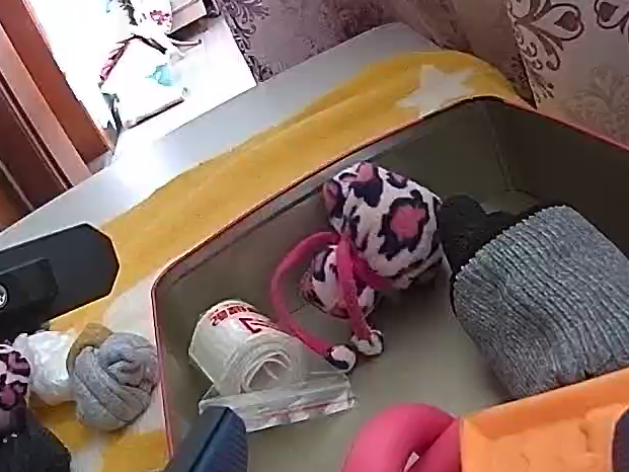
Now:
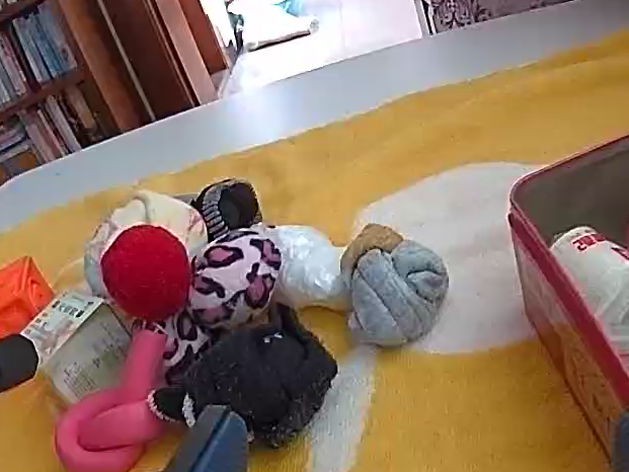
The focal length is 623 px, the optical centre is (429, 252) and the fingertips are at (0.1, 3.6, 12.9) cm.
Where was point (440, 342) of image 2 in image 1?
[149, 421]
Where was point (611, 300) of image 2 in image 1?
[227, 371]
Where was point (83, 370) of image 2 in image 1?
out of view
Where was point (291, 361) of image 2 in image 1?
[18, 456]
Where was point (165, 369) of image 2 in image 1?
out of view
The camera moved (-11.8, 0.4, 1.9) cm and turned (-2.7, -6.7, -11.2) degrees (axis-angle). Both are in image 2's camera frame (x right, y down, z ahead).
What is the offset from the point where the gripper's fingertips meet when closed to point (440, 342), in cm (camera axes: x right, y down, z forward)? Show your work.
In image 1: (149, 421)
Lens distortion: too large to triangulate
Depth ≈ 26.7 cm
Right of the camera = (x - centre x) · depth / focal length = (440 - 429) · 26.7 / 623 = 0.5 cm
Down from the camera = (y - centre y) · depth / focal length = (342 - 252) · 26.7 / 623 = 3.9 cm
Offset = (right, down, depth) - fingertips = (0.5, 3.9, 26.7) - (0.1, 3.6, 12.9) = (0.4, 0.3, 13.8) cm
Between the fingers? no
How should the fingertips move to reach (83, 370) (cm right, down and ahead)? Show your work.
In image 1: out of view, so can't triangulate
Depth ≈ 26.9 cm
Right of the camera ≈ -17.1 cm
Down from the camera ≈ 5.8 cm
Offset = (right, down, depth) - fingertips = (-17.1, 5.8, 26.9) - (0.1, 3.6, 12.9) = (-17.2, 2.2, 14.0) cm
Between the fingers? no
